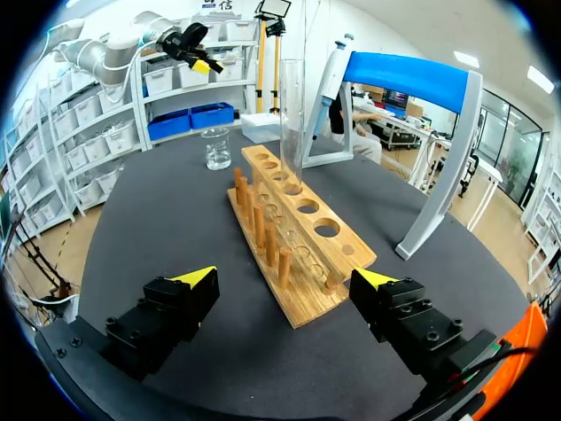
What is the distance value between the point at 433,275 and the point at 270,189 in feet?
0.835

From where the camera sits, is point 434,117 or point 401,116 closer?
point 401,116

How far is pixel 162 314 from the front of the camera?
5.1 cm

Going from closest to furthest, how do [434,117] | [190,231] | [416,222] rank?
[416,222]
[190,231]
[434,117]

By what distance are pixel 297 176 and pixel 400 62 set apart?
24.7 centimetres

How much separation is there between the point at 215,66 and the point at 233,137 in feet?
0.834

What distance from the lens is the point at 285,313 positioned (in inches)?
6.42

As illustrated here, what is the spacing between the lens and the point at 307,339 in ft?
0.487

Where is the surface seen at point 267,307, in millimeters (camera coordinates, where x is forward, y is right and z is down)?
(175, -14, 101)

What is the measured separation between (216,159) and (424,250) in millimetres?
438

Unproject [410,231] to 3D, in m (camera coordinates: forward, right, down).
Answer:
(0.206, 0.174, 0.030)

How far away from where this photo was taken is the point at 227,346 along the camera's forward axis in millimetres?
139

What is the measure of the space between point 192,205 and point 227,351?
0.243m

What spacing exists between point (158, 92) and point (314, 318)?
6.284ft

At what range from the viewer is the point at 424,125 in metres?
1.211

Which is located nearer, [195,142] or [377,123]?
[195,142]

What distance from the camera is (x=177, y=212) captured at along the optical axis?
28.8 cm

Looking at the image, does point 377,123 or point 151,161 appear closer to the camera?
point 151,161

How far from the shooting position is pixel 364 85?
2416mm

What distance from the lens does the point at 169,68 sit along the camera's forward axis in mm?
1064

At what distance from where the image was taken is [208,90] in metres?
1.759

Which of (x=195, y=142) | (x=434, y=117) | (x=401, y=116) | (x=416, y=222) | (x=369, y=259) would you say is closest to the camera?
(x=369, y=259)

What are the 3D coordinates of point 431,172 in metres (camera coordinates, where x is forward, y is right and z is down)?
(1.721, 1.857, -0.454)
